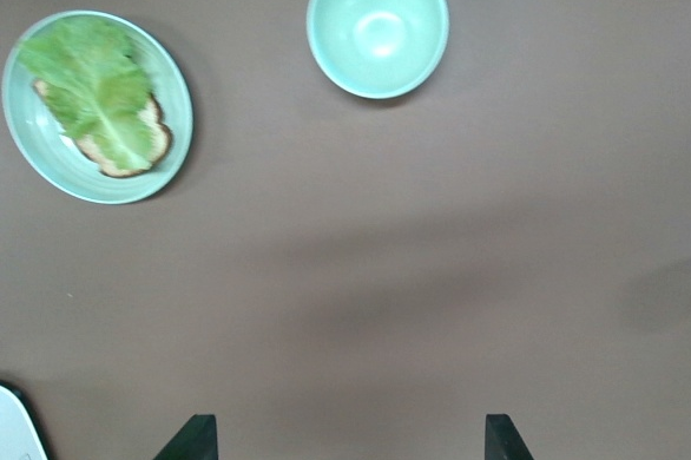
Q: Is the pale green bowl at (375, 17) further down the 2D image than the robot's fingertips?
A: no
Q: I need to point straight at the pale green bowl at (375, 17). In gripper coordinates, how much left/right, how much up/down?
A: 0.004 meters right, 0.281 meters up
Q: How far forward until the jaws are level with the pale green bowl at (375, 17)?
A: 0.338 meters
